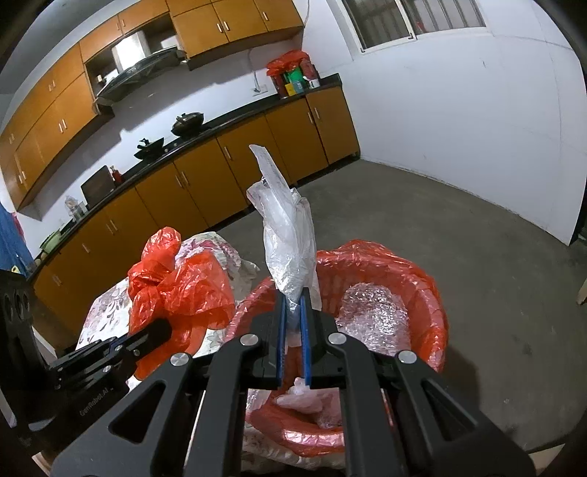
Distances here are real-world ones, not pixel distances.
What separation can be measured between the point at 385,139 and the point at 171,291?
6.052 ft

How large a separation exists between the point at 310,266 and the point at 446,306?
31.37 inches

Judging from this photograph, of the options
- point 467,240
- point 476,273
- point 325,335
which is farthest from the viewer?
point 467,240

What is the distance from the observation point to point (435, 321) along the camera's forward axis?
7.94 inches

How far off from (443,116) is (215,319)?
1.456 m

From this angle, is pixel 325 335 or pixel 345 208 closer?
pixel 325 335

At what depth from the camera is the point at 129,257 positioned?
1.601 metres

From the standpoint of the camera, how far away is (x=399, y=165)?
1600 mm

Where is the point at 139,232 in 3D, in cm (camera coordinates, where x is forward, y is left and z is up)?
(156.6, 126.6, 4.9)

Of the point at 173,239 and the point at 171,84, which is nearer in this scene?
the point at 173,239

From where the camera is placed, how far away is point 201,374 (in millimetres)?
64

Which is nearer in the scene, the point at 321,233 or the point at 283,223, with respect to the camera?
the point at 283,223

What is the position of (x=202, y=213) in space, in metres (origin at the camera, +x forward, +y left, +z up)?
(1.722, 0.727, 0.199)

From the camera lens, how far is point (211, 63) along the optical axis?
1616mm

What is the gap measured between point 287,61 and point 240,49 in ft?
1.635

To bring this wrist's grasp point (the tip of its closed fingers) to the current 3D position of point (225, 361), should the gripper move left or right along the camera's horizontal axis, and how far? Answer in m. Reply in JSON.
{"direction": "left", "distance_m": 0.024}

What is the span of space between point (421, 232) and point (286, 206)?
1.084m

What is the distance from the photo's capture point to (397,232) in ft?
3.524

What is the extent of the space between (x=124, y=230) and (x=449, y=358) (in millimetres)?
2180

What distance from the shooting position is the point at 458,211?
99.4 centimetres

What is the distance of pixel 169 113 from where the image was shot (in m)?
1.698

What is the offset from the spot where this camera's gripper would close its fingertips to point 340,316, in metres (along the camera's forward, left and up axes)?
(0.212, -0.075, -0.088)

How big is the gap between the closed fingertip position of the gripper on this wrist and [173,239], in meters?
0.152

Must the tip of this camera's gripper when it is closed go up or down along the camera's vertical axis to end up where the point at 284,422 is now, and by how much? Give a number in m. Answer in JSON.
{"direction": "down", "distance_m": 0.161}

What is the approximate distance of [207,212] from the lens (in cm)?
173.4

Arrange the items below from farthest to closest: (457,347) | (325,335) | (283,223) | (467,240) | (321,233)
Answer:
1. (321,233)
2. (467,240)
3. (457,347)
4. (283,223)
5. (325,335)

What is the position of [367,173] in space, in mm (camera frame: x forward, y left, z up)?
(1746, -613, 536)
